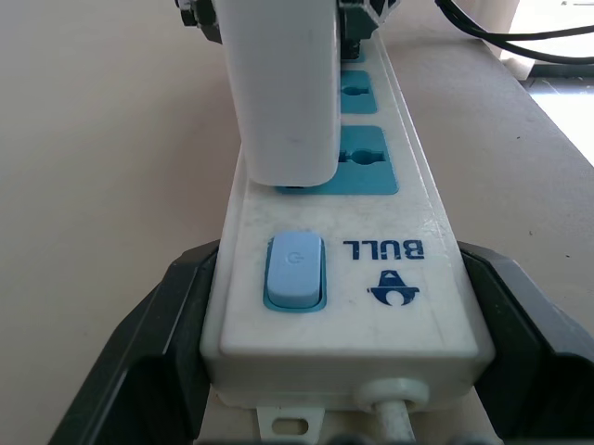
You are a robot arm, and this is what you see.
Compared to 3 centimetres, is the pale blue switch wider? nope
